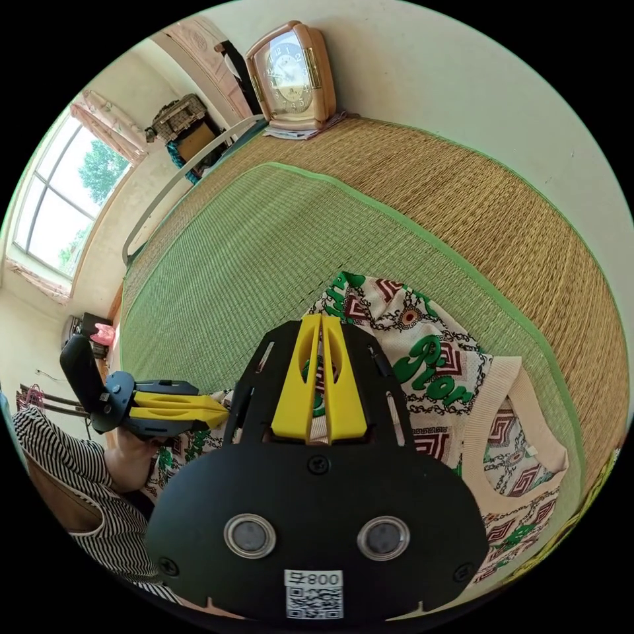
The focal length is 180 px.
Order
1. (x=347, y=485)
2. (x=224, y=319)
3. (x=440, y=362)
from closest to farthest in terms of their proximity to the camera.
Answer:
(x=347, y=485)
(x=440, y=362)
(x=224, y=319)

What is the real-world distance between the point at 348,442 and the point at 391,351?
0.11 m

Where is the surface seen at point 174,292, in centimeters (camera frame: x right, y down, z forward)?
(-29.6, -6.6, 30.8)

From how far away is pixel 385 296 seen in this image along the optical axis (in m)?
0.16

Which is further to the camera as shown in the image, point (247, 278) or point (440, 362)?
point (247, 278)

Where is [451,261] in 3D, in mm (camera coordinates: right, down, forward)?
(131, -62, 150)

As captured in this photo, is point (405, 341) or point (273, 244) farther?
point (273, 244)

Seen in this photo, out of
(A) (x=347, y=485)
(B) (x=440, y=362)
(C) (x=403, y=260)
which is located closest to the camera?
(A) (x=347, y=485)

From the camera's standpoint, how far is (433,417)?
4.89 inches

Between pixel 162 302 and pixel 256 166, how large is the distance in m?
0.39

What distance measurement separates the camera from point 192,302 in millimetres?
271

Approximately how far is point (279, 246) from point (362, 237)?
0.11 m

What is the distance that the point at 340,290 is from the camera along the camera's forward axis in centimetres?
17.5

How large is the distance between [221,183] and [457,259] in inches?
22.43

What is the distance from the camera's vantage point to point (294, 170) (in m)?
0.27

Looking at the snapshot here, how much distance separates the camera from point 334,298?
0.573ft

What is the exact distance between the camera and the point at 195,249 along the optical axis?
0.32m

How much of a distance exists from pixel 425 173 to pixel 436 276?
173 mm

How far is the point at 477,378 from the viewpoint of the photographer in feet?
0.34

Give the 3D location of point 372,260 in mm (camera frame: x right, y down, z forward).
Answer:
(55, -66, 180)

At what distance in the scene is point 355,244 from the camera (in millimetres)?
191

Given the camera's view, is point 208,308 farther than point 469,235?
Yes

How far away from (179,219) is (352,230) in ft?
1.85
